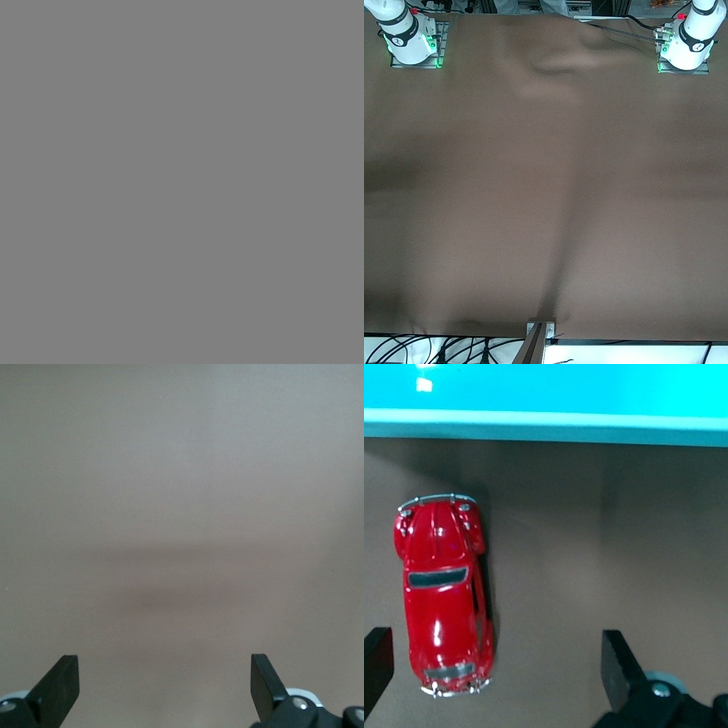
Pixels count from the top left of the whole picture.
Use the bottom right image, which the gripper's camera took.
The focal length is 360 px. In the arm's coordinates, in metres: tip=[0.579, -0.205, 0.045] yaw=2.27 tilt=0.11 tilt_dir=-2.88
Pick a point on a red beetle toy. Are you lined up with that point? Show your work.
Red beetle toy: pixel (443, 594)
Going straight down, the gripper lands at: (500, 605)
Offset right in the image ~ -0.029 m
Offset up in the image ~ 0.015 m
Image right, in the arm's axes = (cos(yaw), sin(yaw)) = (cos(2.27), sin(2.27)) = (-0.644, 0.765)
Image up, in the arm's axes = (-sin(yaw), cos(yaw)) = (-0.765, -0.644)
Move = offset right * image right + offset up * image up = -0.029 * (-0.644, 0.765) + 0.015 * (-0.765, -0.644) = (0.007, -0.032) m
Target = tip + move = (0.579, -0.205) + (0.007, -0.032) = (0.586, -0.237) m
Length of the move = sqrt(0.007**2 + (-0.032)**2) = 0.033 m
Lined up (within 0.02 m)? 0.033 >= 0.02, so no
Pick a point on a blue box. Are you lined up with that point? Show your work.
Blue box: pixel (595, 424)
Going straight down, the gripper lands at: (500, 605)
Offset right in the image ~ 0.032 m
Offset up in the image ~ 0.088 m
Image right, in the arm's axes = (cos(yaw), sin(yaw)) = (cos(2.27), sin(2.27)) = (-0.644, 0.765)
Image up, in the arm's axes = (-sin(yaw), cos(yaw)) = (-0.765, -0.644)
Move = offset right * image right + offset up * image up = 0.032 * (-0.644, 0.765) + 0.088 * (-0.765, -0.644) = (-0.088, -0.032) m
Target = tip + move = (0.579, -0.205) + (-0.088, -0.032) = (0.491, -0.237) m
Length of the move = sqrt((-0.088)**2 + (-0.032)**2) = 0.094 m
Lined up (within 0.02 m)? 0.094 >= 0.02, so no
